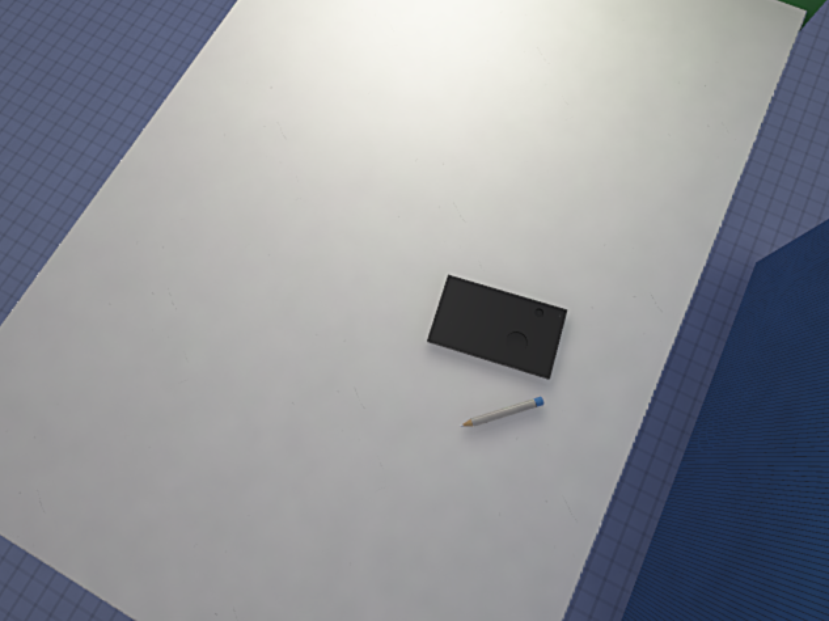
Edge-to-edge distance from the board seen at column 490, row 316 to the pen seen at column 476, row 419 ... 23 mm
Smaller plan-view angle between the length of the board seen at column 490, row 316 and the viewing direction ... 68°
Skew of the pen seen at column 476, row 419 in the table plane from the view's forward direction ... 77°
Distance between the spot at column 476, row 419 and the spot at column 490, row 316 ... 122 mm
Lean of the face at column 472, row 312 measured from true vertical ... 90°
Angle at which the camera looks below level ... 75°
